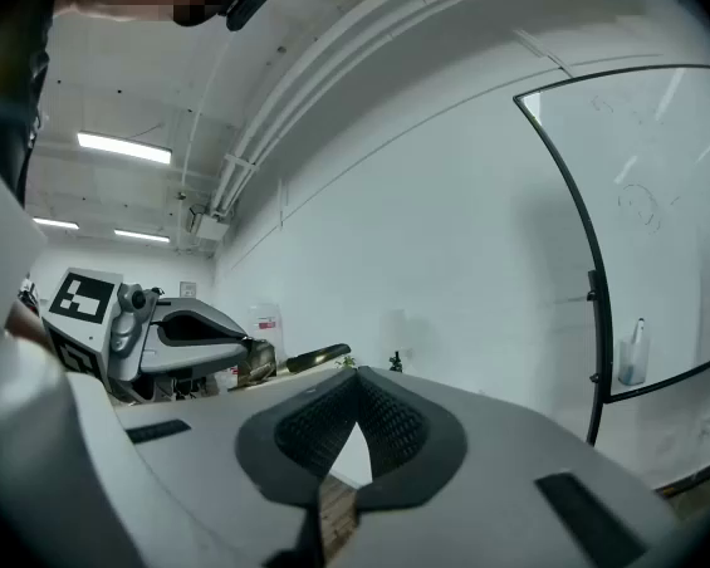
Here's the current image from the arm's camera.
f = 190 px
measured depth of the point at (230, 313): 132in
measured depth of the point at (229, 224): 132in
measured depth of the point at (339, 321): 50in
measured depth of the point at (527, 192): 22in
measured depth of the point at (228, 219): 130in
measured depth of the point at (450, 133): 31in
